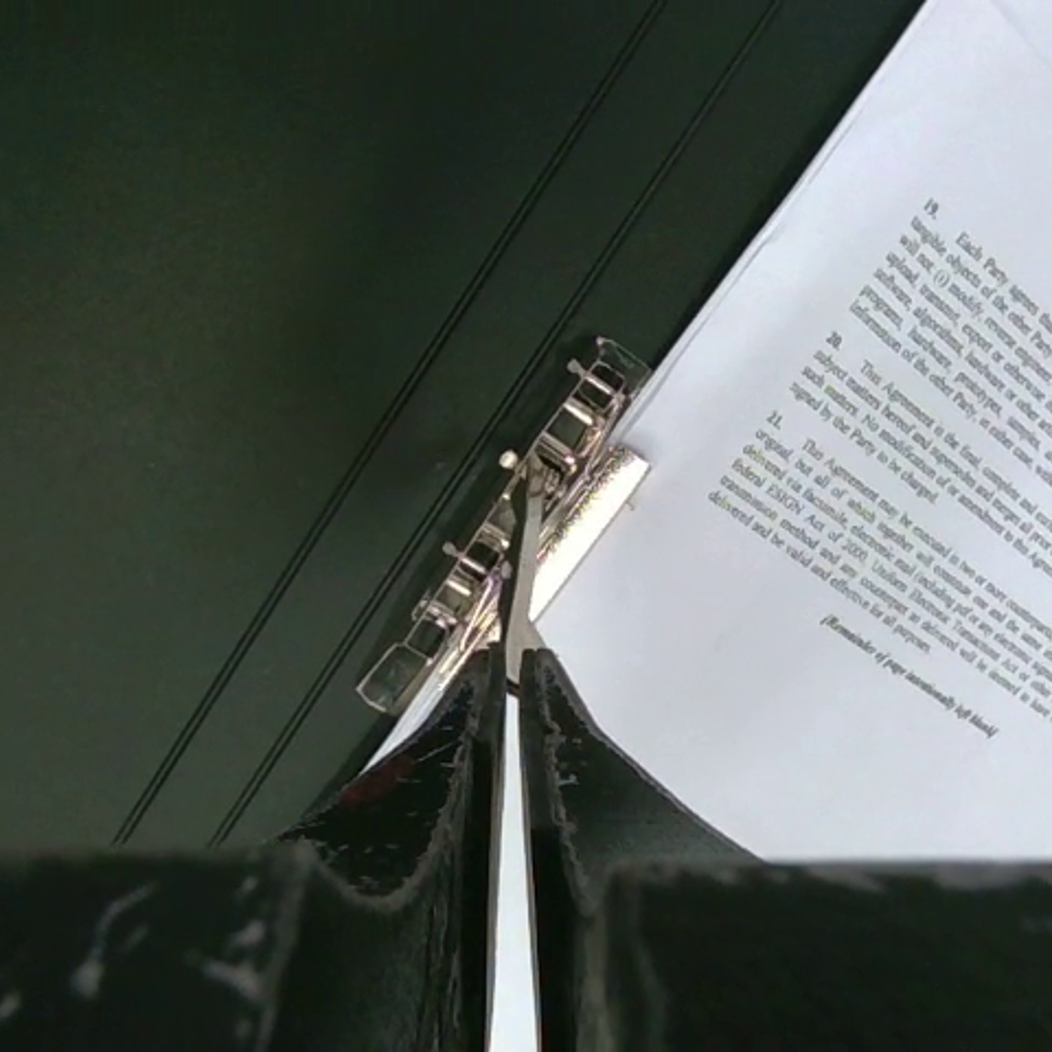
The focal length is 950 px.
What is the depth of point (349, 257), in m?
0.19
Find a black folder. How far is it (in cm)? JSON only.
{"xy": [115, 294], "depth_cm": 18.5}
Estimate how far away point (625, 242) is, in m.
0.20
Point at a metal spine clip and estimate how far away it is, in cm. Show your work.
Location: (573, 459)
Endpoints: (392, 713), (645, 366)
Span in pixels = sqrt((645 - 392)**2 + (713 - 366)**2) = 429 px
Actual span ~ 10.0 cm
Distance = focal length * actual span / span in pixels = 950 * 10.0 / 429 = 22.1 cm
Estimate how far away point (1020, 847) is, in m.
0.28
